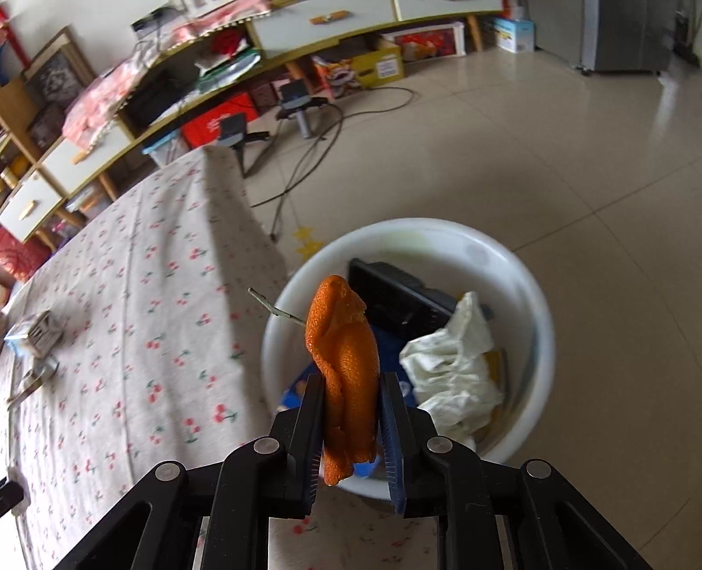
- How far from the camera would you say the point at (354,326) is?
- 105 mm.
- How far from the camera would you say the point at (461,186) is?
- 627 mm.
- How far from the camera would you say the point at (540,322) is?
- 163 mm.
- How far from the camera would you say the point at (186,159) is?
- 354 mm.
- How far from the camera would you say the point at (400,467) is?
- 68 mm.
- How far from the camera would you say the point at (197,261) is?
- 249 mm.
